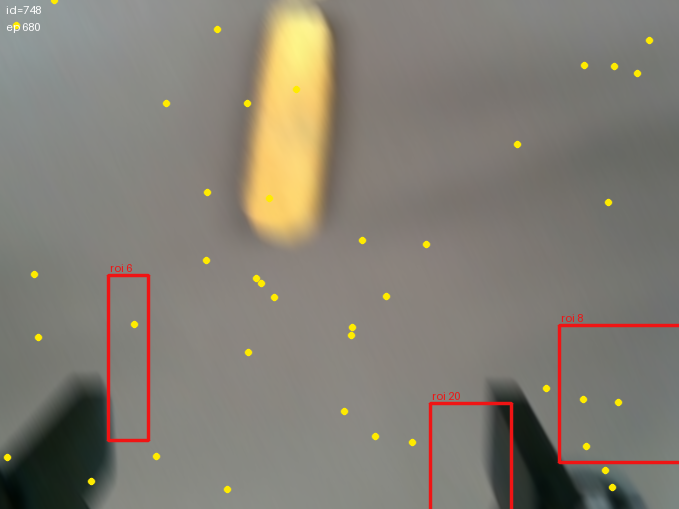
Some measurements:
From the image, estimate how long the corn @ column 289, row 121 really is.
16 cm
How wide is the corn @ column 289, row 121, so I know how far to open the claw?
5 cm
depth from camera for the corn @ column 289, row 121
43 cm
